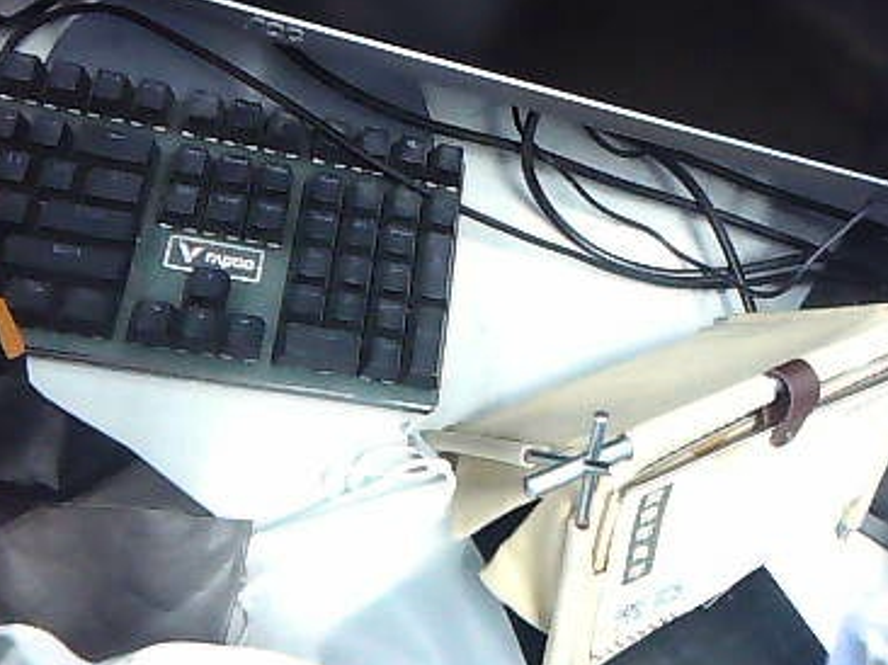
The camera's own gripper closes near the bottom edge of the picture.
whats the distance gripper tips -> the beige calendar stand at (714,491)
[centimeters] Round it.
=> About 38 cm.
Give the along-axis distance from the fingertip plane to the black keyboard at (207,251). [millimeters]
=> About 360 mm.
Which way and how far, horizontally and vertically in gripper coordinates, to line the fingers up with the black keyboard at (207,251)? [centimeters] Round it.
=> 15 cm left and 20 cm down.
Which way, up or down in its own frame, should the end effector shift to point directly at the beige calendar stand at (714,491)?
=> Down.
